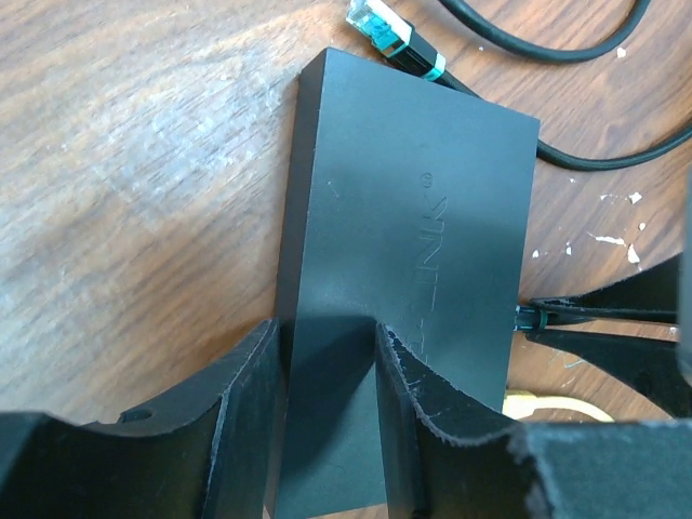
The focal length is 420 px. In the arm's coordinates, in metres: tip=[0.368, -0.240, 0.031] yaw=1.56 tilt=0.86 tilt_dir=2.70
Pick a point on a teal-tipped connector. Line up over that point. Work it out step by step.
Teal-tipped connector: at (385, 30)
Where the gripper would land: (329, 332)
Gap right in the image ~ 0.025 m
Gap up in the image ~ 0.110 m
Image right, in the arm's axes = (cos(yaw), sin(yaw)) = (cos(1.56), sin(1.56)) = (0.011, 1.000)
Image up, in the arm's axes = (-sin(yaw), cos(yaw)) = (-1.000, 0.011)
Move = gap right * image right + gap up * image up = 0.025 * (0.011, 1.000) + 0.110 * (-1.000, 0.011) = (-0.110, 0.026) m
Target = tip + move = (0.368, -0.240) + (-0.110, 0.026) = (0.258, -0.214) m
Length of the move = sqrt((-0.110)**2 + 0.026**2) = 0.113 m
Already lined up (within 0.02 m)? 0.113 >= 0.02, so no
